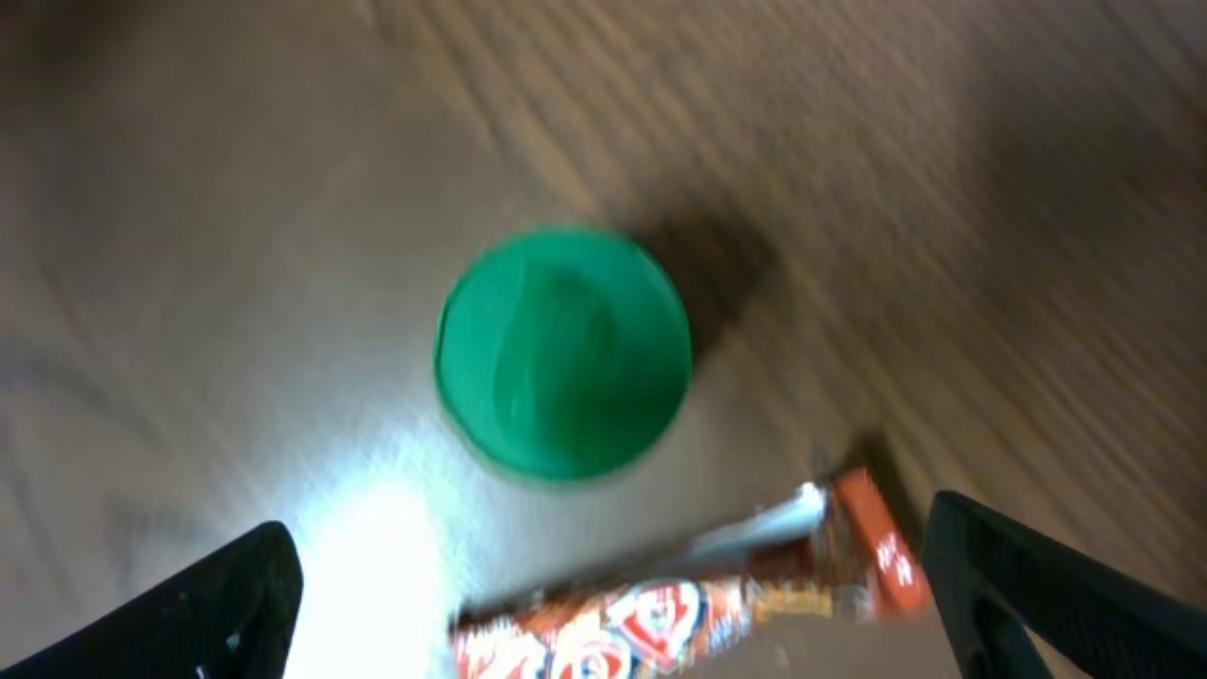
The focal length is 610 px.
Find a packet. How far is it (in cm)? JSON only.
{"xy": [815, 559], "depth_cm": 20.3}
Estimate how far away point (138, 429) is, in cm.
25.2
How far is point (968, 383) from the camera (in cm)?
22.4
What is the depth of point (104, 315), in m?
0.254
